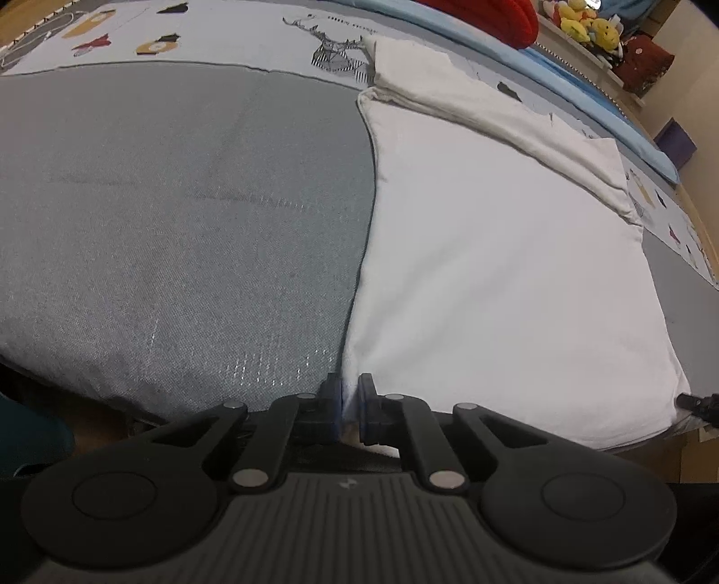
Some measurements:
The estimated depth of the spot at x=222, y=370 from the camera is 7 in.
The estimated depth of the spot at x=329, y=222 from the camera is 9 in.
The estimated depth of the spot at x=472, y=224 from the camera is 11 in.
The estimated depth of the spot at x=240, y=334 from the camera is 7 in.
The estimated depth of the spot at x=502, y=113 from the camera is 15 in.
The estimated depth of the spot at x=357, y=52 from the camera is 15 in.
